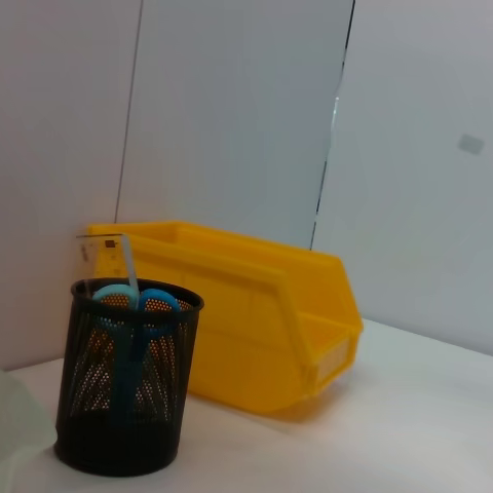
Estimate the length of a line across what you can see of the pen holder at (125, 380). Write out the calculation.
Actual size: about 7.4 cm
Opposite edges: (64, 371), (186, 384)
Apparent size = sqrt((186 - 64)^2 + (384 - 371)^2) = 123 px
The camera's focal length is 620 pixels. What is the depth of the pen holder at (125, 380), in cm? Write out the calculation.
Distance = focal length * actual size / apparent size = 620 * 7.4 / 123 = 37.3 cm
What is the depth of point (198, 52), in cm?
62.6
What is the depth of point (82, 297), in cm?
36.9
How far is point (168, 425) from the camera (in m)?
0.39
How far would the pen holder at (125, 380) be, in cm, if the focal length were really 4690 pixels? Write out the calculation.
Distance = focal length * actual size / apparent size = 4690 * 7.4 / 123 = 282.2 cm
